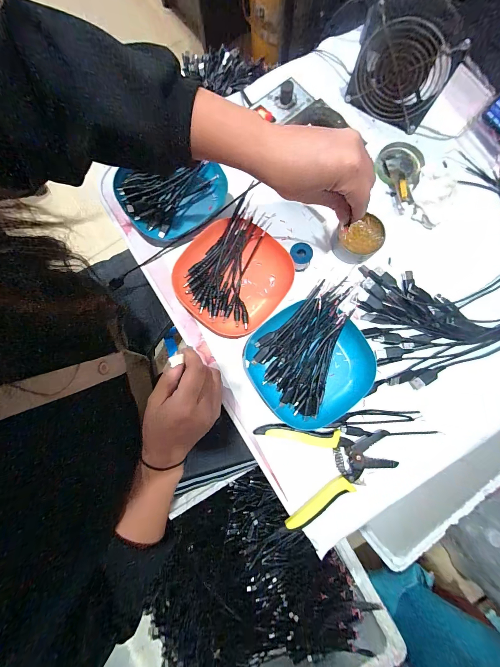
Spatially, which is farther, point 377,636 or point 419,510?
point 419,510

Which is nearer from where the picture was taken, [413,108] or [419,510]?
[413,108]

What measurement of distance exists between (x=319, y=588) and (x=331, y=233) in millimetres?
597

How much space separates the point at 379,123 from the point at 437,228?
0.186m

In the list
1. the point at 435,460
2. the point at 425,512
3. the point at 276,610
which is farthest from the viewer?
the point at 425,512

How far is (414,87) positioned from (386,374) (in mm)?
383

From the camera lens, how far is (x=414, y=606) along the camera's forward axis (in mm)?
548

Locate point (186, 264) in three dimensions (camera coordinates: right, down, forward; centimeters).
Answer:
(-8.5, -9.2, 36.4)

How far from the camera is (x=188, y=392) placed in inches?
10.83

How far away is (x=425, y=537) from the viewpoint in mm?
572

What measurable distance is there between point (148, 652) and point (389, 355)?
3.198ft

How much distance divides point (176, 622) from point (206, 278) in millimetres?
695

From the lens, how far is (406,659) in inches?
19.23

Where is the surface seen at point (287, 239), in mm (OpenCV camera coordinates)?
(53, -133, 387)

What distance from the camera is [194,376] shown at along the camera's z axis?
281mm

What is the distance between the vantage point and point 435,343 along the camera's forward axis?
35.0 cm

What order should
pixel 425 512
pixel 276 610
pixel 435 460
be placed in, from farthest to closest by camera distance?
pixel 425 512, pixel 276 610, pixel 435 460

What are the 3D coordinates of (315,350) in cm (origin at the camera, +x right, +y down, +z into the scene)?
(8.1, 2.1, 34.2)

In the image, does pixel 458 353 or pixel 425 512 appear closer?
pixel 458 353

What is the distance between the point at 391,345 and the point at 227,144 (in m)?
0.294

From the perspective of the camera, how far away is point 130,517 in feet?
0.977

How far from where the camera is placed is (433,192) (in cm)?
37.5

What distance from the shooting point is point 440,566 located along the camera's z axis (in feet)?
2.394
